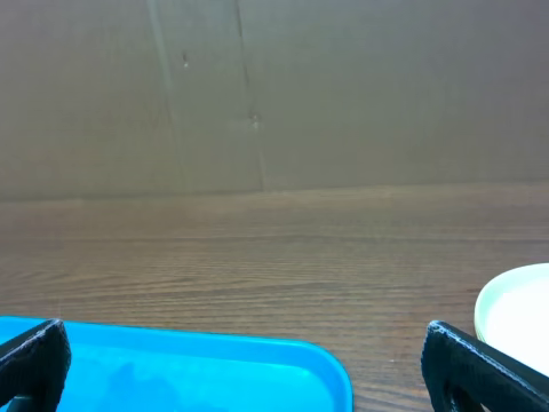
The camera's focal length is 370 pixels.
lens-to-cardboard wall at pixel (247,92) distance: 597 millimeters.
depth at the spot at (500,28): 503 millimeters.
the cardboard wall at pixel (247,92) to the spot at (292,229) straight line: 238 millimeters.
line length the spot at (500,28) to the spot at (49,332): 603 millimeters.
line length the spot at (229,37) to the spot at (34,173): 518 millimeters.
estimated depth of the spot at (34,173): 752 millimeters.
